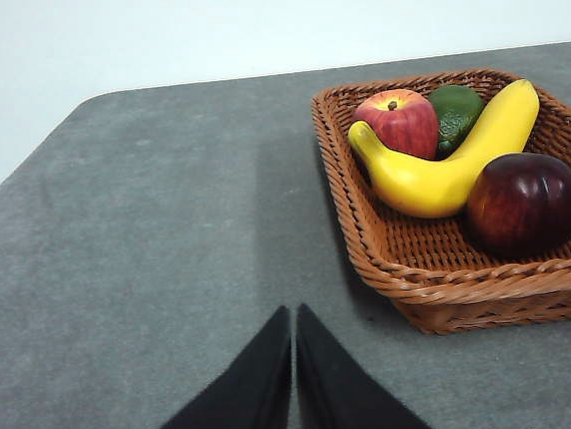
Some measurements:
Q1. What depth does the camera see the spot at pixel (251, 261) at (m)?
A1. 0.329

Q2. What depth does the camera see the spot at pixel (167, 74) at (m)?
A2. 0.692

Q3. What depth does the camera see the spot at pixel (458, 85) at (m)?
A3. 0.403

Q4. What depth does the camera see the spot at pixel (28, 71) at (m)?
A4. 0.677

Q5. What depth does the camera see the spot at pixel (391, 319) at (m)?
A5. 0.269

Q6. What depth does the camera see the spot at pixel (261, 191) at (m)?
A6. 0.409

